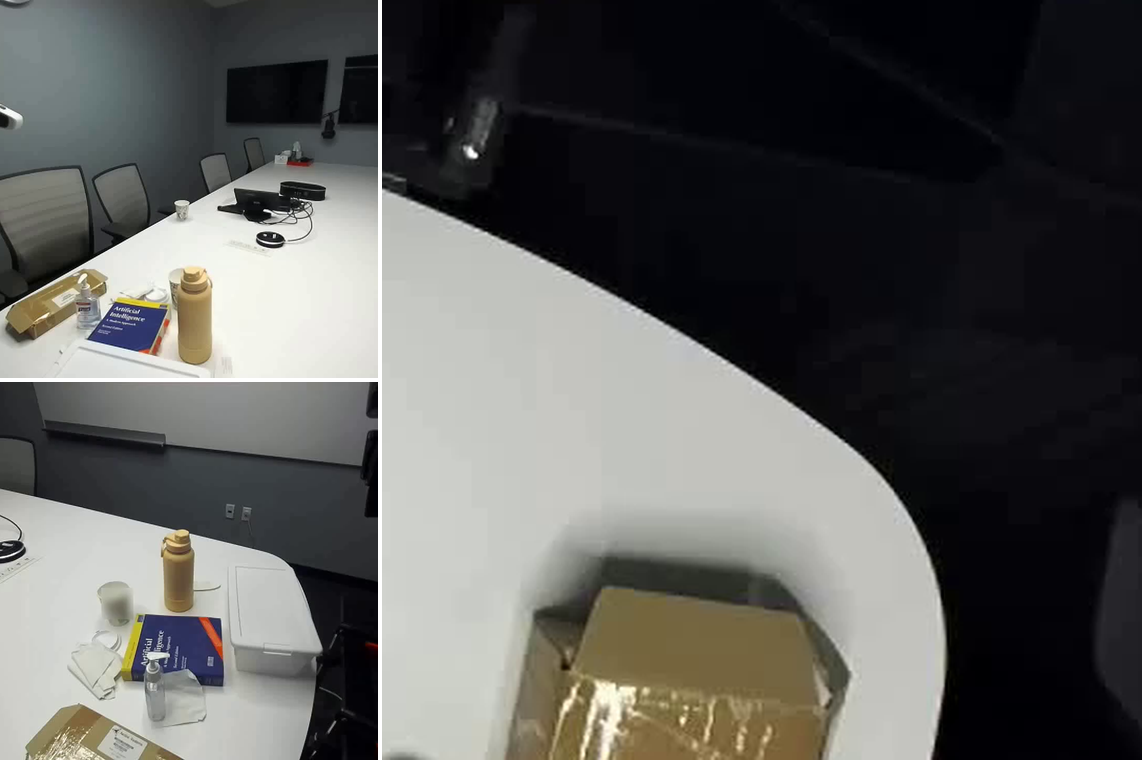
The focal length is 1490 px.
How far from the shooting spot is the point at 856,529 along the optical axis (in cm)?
75.2

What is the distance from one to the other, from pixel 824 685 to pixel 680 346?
17.1cm

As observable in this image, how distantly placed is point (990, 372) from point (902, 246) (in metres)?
0.191

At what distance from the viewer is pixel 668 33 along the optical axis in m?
0.573

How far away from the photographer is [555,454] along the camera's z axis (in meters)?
0.669

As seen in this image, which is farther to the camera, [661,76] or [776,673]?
[776,673]

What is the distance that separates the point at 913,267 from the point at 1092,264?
8.84 inches

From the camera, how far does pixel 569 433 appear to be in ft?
2.199

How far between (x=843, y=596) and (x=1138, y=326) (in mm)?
1198

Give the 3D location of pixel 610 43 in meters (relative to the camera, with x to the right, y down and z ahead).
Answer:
(-0.057, -0.126, 0.563)

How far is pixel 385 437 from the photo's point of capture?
630 mm

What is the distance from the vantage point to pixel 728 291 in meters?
1.648

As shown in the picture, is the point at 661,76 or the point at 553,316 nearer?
the point at 661,76

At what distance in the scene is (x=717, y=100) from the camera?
23.20 inches

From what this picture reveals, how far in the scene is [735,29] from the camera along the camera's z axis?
585 millimetres

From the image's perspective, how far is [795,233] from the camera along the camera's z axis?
166.6 cm

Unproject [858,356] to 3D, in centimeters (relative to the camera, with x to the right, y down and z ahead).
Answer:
(10.1, -2.6, 173.3)

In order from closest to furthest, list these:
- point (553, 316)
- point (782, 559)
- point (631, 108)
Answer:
point (631, 108) < point (553, 316) < point (782, 559)

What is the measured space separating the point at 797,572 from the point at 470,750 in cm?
17.9

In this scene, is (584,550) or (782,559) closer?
(584,550)

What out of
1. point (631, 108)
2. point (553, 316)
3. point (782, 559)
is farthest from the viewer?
point (782, 559)

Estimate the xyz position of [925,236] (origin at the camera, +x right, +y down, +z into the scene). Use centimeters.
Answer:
(17.2, -15.8, 173.6)

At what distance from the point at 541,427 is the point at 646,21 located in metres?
0.192
